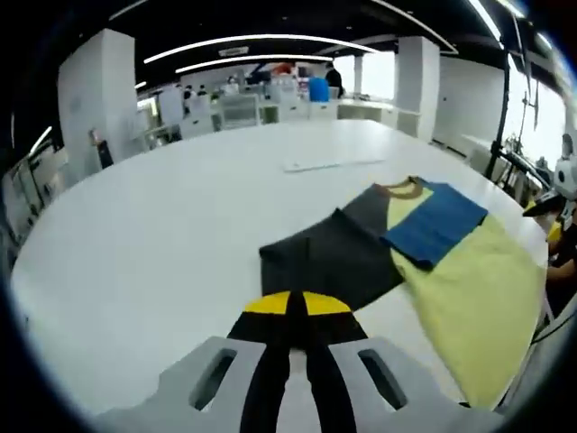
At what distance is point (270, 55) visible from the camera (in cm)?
483.4

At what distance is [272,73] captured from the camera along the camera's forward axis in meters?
4.912

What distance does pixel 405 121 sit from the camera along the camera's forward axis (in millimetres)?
3341

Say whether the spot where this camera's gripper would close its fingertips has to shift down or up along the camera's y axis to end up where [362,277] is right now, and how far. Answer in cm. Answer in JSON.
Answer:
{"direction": "down", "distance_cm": 2.4}

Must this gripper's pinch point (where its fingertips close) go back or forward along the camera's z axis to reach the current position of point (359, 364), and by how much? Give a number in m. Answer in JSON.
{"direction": "back", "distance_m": 0.080}

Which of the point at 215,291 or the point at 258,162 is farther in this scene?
the point at 258,162

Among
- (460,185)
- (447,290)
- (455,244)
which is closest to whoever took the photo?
(447,290)

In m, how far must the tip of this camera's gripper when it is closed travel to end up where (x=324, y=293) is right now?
0.079

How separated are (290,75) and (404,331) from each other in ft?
20.746

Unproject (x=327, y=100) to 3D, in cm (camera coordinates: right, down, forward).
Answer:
(44.2, -157.5, 233.9)

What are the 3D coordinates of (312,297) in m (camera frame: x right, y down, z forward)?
(0.009, 0.049, 0.105)

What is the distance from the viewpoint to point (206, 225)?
286mm

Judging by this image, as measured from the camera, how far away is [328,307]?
9.1 cm

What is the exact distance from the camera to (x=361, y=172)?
0.426 meters

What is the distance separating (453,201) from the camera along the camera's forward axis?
1.046 feet

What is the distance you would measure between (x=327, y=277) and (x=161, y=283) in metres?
0.211

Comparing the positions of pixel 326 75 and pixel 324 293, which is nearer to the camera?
pixel 324 293

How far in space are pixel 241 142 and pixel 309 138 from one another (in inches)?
9.92

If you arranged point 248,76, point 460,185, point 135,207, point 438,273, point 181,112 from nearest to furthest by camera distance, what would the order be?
point 438,273, point 135,207, point 460,185, point 181,112, point 248,76

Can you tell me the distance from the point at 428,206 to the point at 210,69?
6.811m

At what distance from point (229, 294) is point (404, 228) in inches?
10.24

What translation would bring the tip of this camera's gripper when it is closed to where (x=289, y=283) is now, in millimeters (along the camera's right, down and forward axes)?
(-4, 26, 73)

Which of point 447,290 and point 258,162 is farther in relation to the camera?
point 258,162

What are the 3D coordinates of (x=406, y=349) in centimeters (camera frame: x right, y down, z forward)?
(10.8, 13.4, 12.9)

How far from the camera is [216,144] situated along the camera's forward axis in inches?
25.87

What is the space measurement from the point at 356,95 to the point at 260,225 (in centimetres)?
487.0

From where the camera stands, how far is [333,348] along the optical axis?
0.055 m
